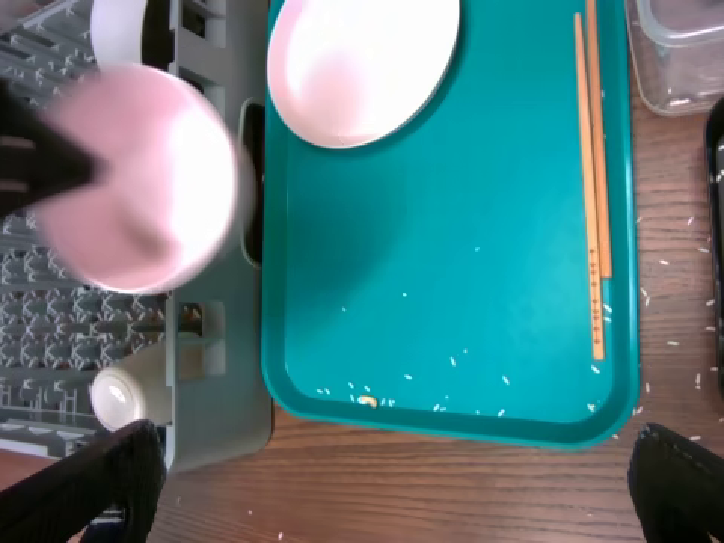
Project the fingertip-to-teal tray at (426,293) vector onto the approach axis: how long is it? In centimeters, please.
26.9
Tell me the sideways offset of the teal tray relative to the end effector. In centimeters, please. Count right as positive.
2.3
